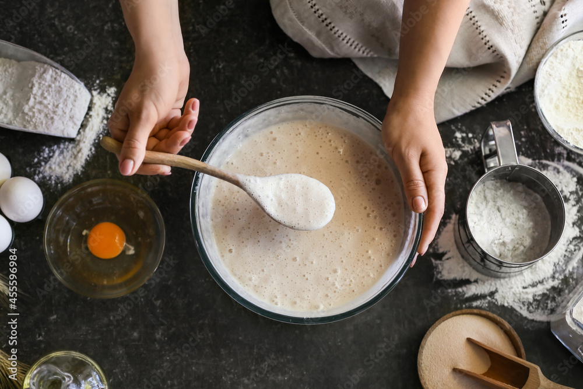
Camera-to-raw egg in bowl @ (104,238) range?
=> 716mm
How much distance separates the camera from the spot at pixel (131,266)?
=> 720mm
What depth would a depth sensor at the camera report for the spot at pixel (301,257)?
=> 647mm
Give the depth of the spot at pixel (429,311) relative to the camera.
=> 714mm
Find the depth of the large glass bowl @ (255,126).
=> 672mm
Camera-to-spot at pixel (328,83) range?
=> 741mm
